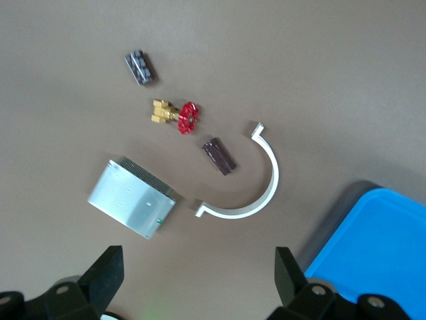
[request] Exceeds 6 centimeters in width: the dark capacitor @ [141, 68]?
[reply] No
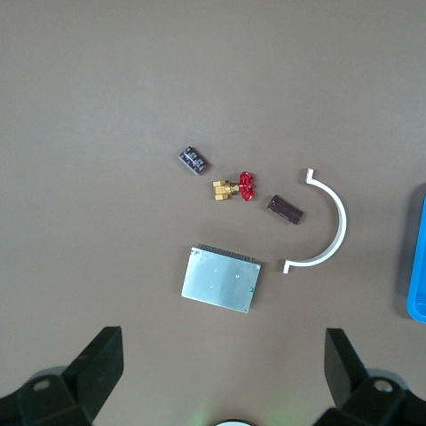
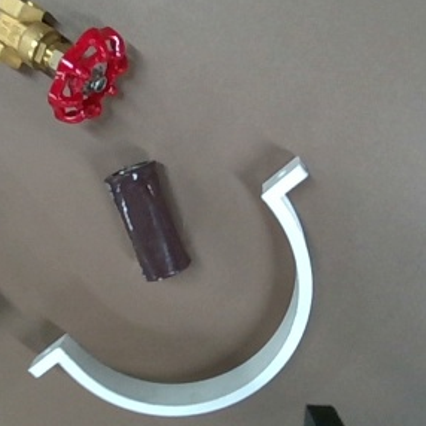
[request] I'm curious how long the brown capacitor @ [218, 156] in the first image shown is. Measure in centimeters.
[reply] 6.4 centimeters
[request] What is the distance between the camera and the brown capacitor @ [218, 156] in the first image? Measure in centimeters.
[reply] 42.8 centimeters
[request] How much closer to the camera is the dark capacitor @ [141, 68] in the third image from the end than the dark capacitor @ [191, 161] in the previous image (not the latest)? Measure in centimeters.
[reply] 22.1 centimeters
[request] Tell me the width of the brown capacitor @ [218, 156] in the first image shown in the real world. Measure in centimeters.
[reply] 3.0 centimeters
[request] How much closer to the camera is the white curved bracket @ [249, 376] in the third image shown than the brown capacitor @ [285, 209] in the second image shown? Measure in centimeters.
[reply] 28.6 centimeters
